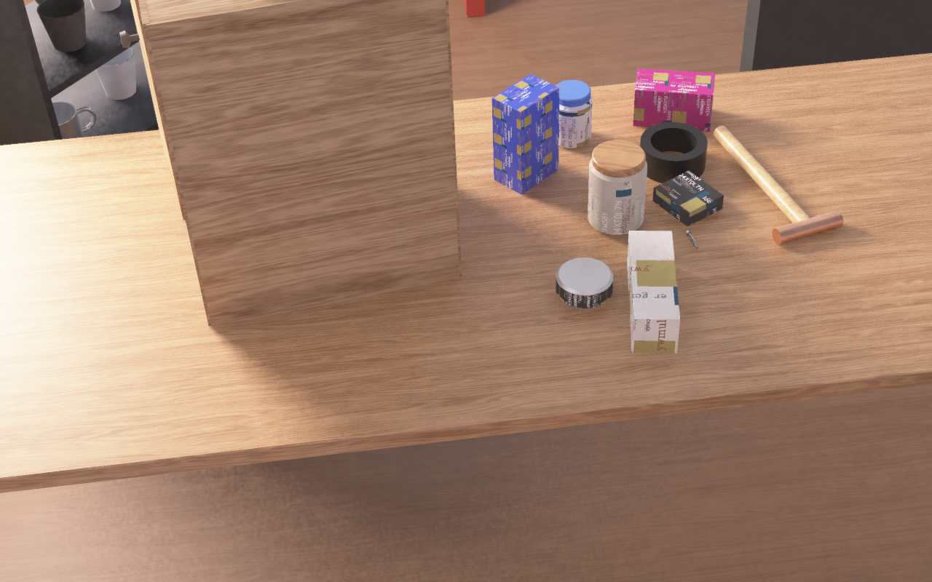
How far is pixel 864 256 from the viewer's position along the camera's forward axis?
2095 mm

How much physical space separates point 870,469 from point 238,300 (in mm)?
1501

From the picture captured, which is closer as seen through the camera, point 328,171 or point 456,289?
point 328,171

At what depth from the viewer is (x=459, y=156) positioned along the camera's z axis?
2.324m

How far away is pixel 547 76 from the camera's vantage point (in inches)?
158.33

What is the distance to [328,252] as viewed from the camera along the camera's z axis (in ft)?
6.539

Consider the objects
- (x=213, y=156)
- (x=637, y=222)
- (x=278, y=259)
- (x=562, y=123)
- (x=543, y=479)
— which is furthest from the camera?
(x=543, y=479)

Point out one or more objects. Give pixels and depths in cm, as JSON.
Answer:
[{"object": "hammer", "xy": [778, 196], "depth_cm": 217.6}, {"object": "jar", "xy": [574, 113], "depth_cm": 227.5}]

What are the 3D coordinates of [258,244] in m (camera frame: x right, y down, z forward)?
(-0.296, -0.067, 1.950)

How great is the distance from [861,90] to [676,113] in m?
0.358

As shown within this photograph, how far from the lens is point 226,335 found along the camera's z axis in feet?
6.604

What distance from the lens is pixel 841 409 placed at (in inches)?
117.90

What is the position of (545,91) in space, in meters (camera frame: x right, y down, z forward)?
(0.125, -0.316, 2.170)

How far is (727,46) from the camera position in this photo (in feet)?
13.480

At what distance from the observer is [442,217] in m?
2.006

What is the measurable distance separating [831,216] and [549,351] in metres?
0.518

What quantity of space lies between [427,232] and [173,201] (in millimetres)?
492

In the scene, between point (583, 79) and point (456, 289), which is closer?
point (456, 289)
